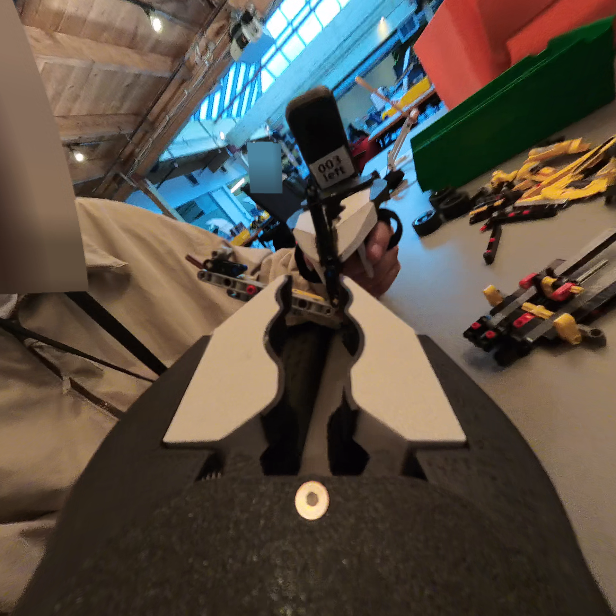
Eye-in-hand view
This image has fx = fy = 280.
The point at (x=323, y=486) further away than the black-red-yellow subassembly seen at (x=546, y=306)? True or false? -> false
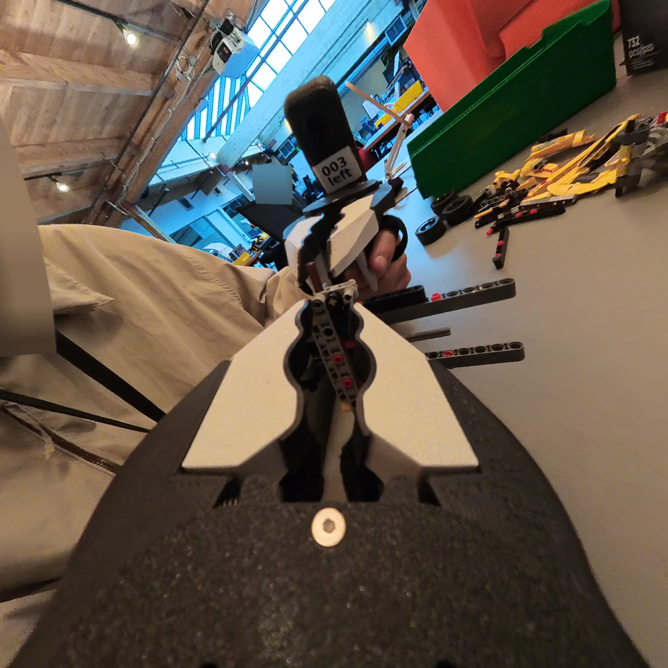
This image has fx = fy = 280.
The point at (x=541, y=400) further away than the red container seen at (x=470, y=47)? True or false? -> false
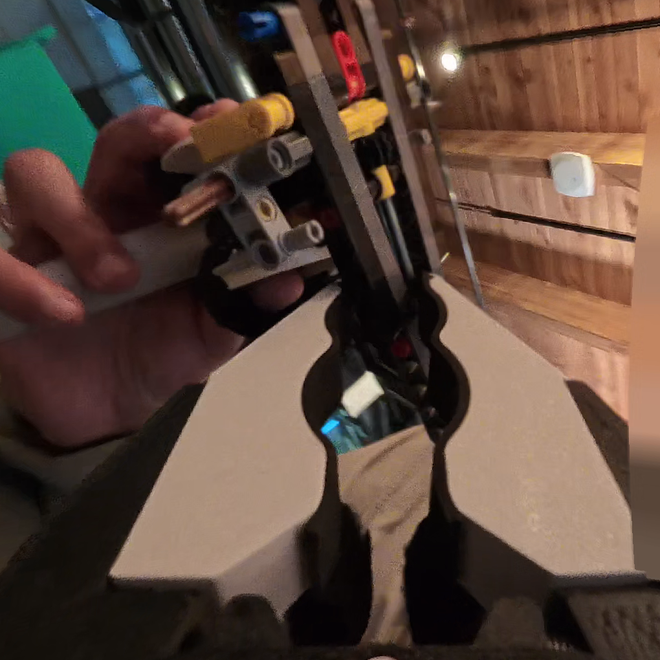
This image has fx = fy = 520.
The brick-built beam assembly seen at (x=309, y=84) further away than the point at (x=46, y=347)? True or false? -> false
